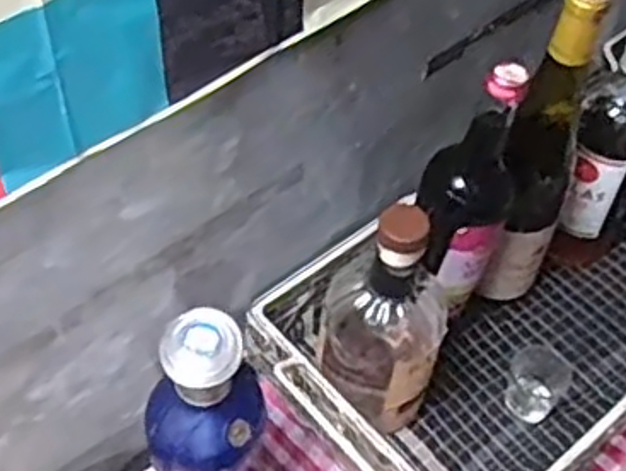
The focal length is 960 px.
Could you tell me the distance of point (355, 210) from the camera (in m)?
0.808

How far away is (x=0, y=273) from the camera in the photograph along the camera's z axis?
0.545 meters

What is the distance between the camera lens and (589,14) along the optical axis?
25.04 inches

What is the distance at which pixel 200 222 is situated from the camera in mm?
655

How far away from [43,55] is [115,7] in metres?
0.044

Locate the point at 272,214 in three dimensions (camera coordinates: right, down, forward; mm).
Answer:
(-31, -16, 714)

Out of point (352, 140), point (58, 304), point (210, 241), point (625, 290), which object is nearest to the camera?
point (58, 304)

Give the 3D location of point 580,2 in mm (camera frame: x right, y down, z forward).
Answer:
(177, -154, 634)

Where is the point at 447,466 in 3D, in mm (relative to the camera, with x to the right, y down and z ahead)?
(107, 184, 765)

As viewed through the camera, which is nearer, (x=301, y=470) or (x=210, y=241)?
(x=210, y=241)

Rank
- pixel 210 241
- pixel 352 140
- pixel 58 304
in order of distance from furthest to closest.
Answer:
pixel 352 140
pixel 210 241
pixel 58 304

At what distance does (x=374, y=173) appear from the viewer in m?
0.801

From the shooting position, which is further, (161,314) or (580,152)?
(580,152)

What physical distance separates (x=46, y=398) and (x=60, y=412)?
27 mm

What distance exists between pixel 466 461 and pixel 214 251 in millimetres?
269

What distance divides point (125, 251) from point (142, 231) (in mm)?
17

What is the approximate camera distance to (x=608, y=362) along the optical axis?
0.830 meters

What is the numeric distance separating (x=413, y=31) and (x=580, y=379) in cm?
33.0

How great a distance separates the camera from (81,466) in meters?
0.735

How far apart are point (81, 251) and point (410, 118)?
317mm

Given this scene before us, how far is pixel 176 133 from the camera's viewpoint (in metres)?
0.577

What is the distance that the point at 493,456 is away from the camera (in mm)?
771

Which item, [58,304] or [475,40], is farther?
[475,40]
